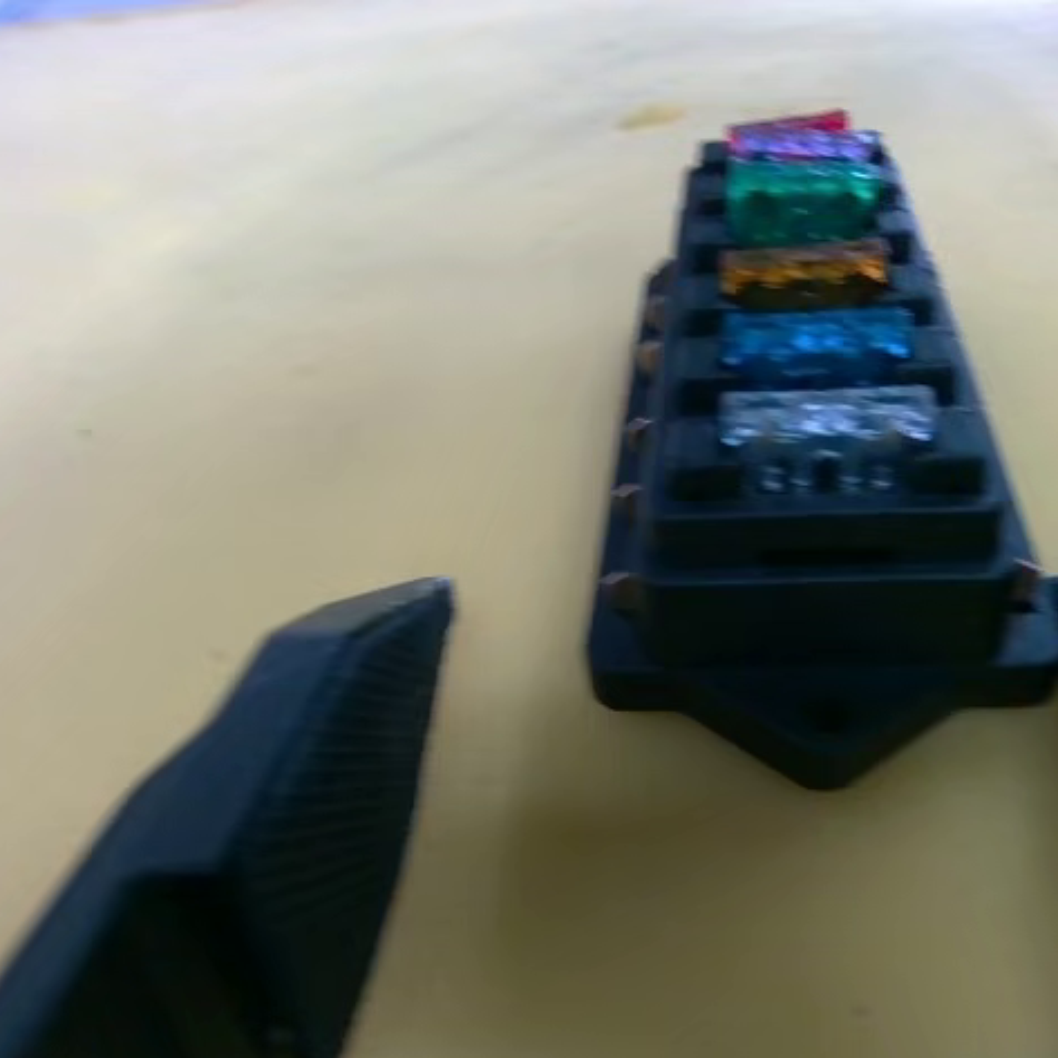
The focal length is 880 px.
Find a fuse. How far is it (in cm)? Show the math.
Position in the image: (830, 274)
Edges: (721, 282), (888, 270)
Apparent size = √((888 − 721)² + (282 − 270)²) = 167 px
Real size ≈ 2.4 cm
Distance from the camera = focal length × real size ÷ apparent size = 880 × 2.4 ÷ 167 = 12.6 cm
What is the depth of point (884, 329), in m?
0.111
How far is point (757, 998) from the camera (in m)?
0.077
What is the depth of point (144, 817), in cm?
5.9
